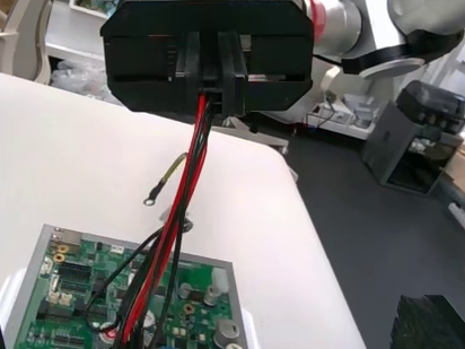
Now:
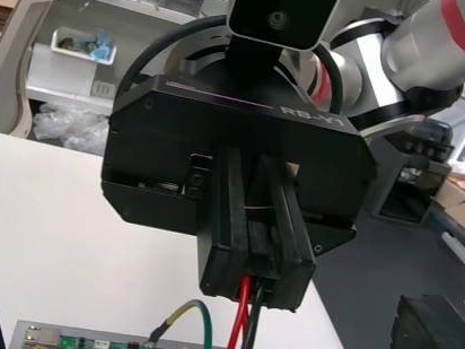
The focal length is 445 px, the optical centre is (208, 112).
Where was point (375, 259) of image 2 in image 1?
[380, 224]
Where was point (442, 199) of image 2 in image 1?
[452, 170]
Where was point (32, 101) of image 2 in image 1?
[51, 57]
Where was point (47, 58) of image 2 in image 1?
[66, 15]
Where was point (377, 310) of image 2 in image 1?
[378, 271]
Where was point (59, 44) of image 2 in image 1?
[77, 2]
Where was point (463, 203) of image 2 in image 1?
out of view
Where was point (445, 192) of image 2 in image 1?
[454, 164]
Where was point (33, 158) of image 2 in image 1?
[53, 103]
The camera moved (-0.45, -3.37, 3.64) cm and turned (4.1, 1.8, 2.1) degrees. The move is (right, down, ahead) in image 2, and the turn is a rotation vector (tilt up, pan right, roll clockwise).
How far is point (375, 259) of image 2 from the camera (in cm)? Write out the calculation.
In image 1: (380, 224)
Lens distortion: small
Corrected for the turn = (380, 224) rotated by (-4.1, -1.8, -2.1) degrees = (372, 251)
Disparity in y = 251 − 259 = -8 px, too small to triangulate
Depth by eye ≈ 246.4 cm
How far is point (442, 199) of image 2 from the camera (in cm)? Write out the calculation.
In image 1: (452, 170)
Lens distortion: small
Corrected for the turn = (452, 170) rotated by (-4.1, -1.8, -2.1) degrees = (439, 193)
Disparity in y = 193 − 199 = -6 px, too small to triangulate
Depth by eye ≈ 301.0 cm
